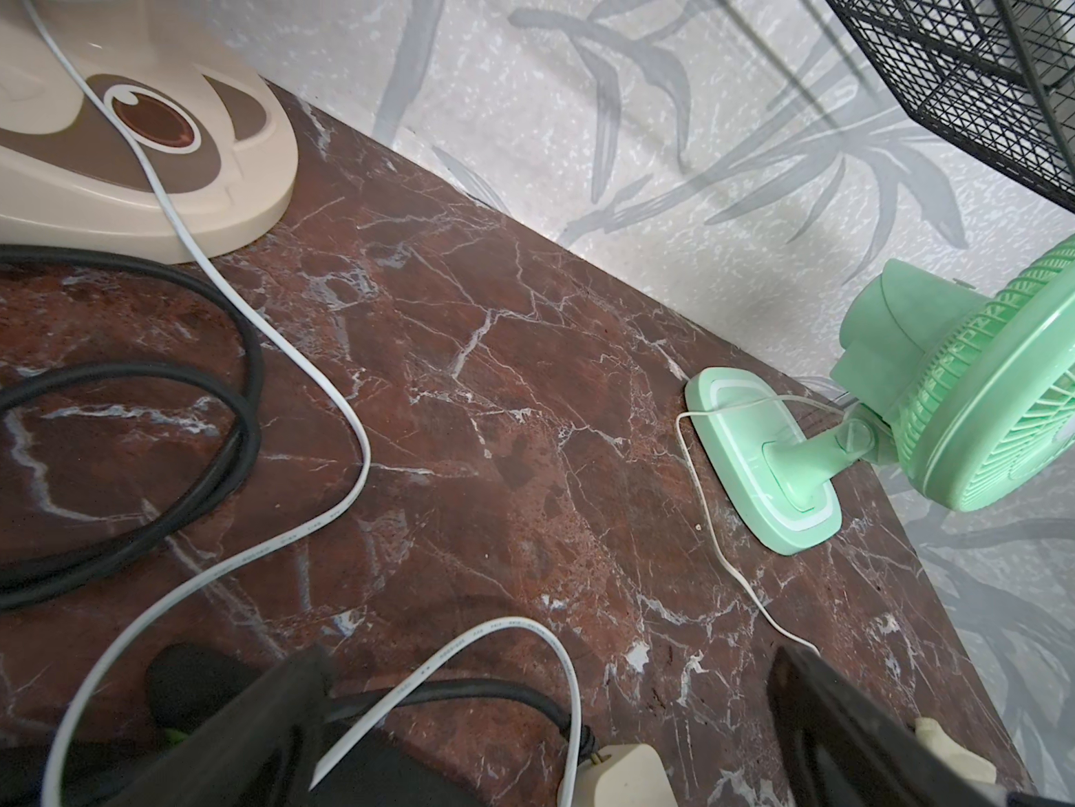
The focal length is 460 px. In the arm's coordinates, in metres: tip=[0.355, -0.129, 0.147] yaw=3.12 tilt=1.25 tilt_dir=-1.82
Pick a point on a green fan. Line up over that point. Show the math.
Green fan: at (1034, 359)
Spot straight below the gripper: (364, 748)
Error right in the picture: about 0.275 m
Error up in the picture: about 0.170 m
Picture right, in the arm's axes = (cos(yaw), sin(yaw)) = (cos(3.12), sin(3.12)) = (-1.000, 0.022)
Picture up, in the arm's axes = (-sin(yaw), cos(yaw)) = (-0.022, -1.000)
Move = error right * picture right + error up * picture up = 0.275 * (-1.000, 0.022) + 0.170 * (-0.022, -1.000) = (-0.279, -0.164) m
Goal = tip + move = (0.355, -0.129) + (-0.279, -0.164) = (0.076, -0.293) m
Distance to move = sqrt((-0.279)^2 + (-0.164)^2) = 0.324 m
Already lined up (within 0.02 m)? 0.324 >= 0.02, so no
